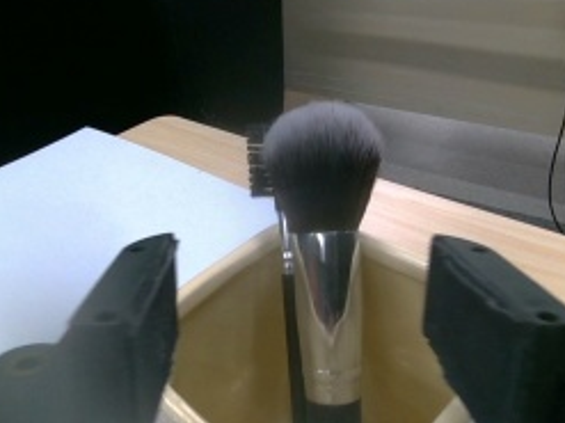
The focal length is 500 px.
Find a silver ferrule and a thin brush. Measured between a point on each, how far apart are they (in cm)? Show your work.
Silver ferrule: at (323, 250), depth ≈ 14.0 cm
Thin brush: at (259, 186), depth ≈ 15.6 cm
Difference across the image ≈ 2.7 cm
Depth difference = 15.6 - 14.0 = 1.6 cm
Distance = sqrt(difference across the image^2 + depth difference^2) = sqrt(2.7^2 + 1.6^2) = 3.1 cm
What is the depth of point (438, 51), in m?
1.303
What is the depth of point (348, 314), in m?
0.141
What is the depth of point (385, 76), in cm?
144.4
